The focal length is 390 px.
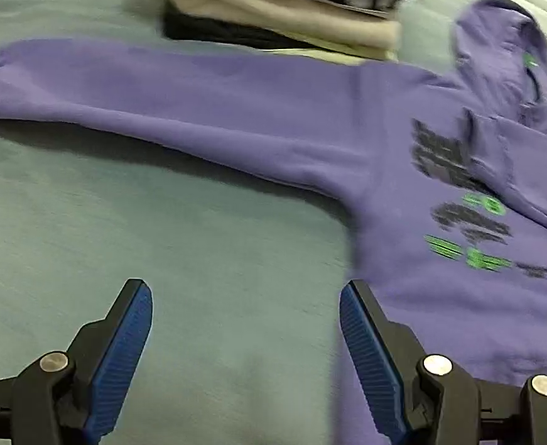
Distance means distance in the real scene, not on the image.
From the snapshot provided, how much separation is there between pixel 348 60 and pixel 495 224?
0.776 feet

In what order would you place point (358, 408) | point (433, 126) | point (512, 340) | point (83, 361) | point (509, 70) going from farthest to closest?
point (509, 70) > point (433, 126) > point (512, 340) > point (358, 408) > point (83, 361)

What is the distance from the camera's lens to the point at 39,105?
253 mm

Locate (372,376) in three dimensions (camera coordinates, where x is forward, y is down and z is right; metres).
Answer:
(0.090, 0.039, 0.025)

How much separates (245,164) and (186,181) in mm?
45

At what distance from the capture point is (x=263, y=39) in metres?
0.40

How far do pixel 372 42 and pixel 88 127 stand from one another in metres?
0.31

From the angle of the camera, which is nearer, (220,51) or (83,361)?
(83,361)

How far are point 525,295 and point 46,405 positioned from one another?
13.15 inches

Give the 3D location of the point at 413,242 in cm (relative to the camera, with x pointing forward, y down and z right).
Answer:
(27.5, 1.6, 10.4)

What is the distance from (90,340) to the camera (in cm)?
8.2

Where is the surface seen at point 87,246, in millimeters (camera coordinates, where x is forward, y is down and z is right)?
(228, 17, -119)

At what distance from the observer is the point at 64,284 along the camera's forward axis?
0.21 m

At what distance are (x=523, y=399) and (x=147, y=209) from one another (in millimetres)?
241

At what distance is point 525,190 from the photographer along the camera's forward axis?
333 millimetres

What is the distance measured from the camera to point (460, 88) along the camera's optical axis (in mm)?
408

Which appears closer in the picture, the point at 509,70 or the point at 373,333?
the point at 373,333

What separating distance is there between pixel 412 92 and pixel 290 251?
0.812 feet

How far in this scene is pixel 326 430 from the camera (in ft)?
0.65

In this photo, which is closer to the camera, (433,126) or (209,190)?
(209,190)

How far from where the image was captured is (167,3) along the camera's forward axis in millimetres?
380

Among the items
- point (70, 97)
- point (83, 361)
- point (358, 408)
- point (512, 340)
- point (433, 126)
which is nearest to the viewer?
point (83, 361)

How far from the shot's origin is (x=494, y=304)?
0.26 m
